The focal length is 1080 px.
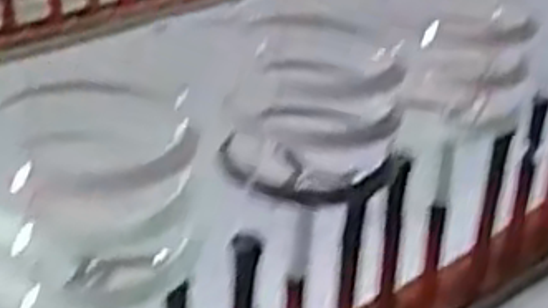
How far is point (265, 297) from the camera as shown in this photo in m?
0.722

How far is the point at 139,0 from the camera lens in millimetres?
1442

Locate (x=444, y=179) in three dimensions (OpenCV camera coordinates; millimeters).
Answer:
(131, 20, 823)

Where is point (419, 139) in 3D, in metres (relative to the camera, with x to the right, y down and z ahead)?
(0.105, -0.010, 0.775)

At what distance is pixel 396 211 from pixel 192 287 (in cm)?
18.9

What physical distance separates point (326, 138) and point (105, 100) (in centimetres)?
13.8

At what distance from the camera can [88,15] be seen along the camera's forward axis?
1386 mm

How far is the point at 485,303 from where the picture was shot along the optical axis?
88.2cm

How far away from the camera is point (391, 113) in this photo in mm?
661

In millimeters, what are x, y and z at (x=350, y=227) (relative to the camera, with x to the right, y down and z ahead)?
(54, 52, 757)

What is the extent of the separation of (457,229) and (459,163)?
7.6cm

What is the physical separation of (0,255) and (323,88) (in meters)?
0.222

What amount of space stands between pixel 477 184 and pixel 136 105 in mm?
338

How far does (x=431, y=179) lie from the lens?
80.6 cm

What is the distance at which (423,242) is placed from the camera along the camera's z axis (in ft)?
2.782

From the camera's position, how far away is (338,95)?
667 mm

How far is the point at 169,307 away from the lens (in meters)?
0.670
